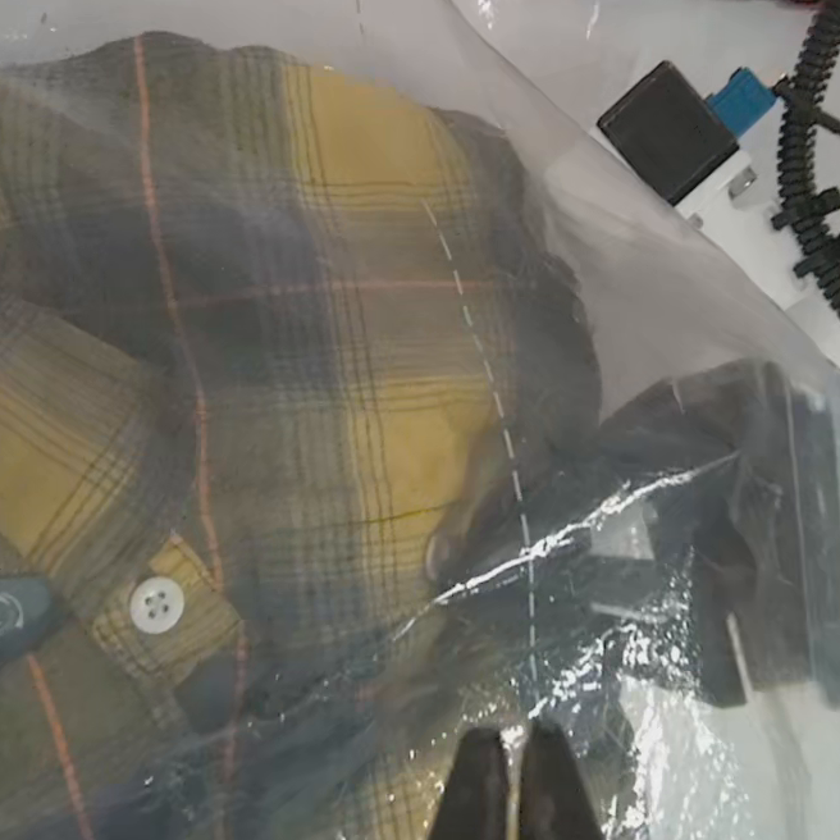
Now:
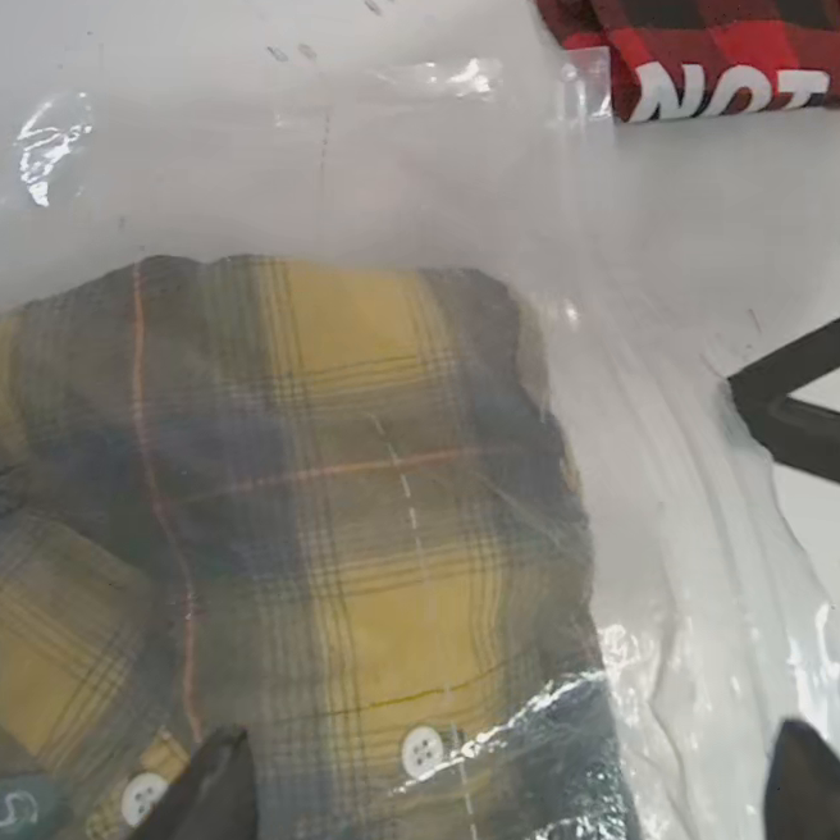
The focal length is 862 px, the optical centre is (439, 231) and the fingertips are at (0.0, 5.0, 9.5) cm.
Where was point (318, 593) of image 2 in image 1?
[350, 405]
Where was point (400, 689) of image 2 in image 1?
[436, 499]
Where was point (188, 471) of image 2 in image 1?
[208, 268]
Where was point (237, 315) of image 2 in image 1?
[257, 110]
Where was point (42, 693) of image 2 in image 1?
[34, 487]
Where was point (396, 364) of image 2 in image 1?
[417, 189]
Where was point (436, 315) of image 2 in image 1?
[453, 147]
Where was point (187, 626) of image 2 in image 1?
[198, 431]
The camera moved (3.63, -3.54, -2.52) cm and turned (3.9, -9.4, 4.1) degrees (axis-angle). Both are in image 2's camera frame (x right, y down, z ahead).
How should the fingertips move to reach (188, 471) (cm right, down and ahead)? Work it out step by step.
In image 1: (208, 268)
Lens distortion: small, but non-square pixels can throw off triangulation
Depth by eye ≈ 23.6 cm
Right of the camera ≈ -6.9 cm
Down from the camera ≈ 6.2 cm
From the fingertips = (right, down, depth) − fingertips = (-6.9, 6.2, 23.6) − (0.0, 5.0, 9.5) = (-6.9, 1.2, 14.1) cm
Is that point where the fingertips would close? no
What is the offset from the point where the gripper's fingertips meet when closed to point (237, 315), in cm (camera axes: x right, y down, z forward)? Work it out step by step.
In image 1: (257, 110)
Lens distortion: small, but non-square pixels can throw off triangulation
Depth by eye ≈ 26.1 cm
Right of the camera = (x − centre x) × depth / focal length = (237 − 439) × 26.1 / 862 = -6.1 cm
Down from the camera = (y − centre y) × depth / focal length = (315 − 231) × 26.1 / 862 = 2.5 cm
From the fingertips = (right, down, depth) − fingertips = (-6.1, 2.5, 26.1) − (0.0, 5.0, 9.5) = (-6.1, -2.5, 16.6) cm
Is that point where the fingertips would close? no
